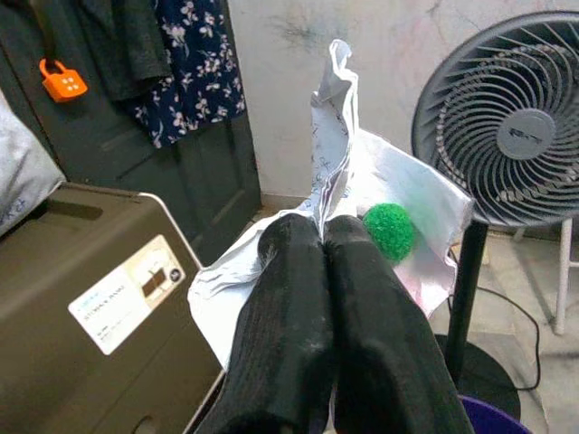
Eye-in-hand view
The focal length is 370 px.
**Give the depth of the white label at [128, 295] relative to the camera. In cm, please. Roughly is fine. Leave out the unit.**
31

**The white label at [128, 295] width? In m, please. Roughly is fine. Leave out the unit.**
0.05

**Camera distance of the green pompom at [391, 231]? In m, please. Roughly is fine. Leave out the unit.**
0.11

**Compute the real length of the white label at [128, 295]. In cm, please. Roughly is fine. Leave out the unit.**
10

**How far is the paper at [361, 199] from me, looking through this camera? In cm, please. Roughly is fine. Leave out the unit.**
12

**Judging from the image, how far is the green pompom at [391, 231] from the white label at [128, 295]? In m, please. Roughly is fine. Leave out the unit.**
0.26

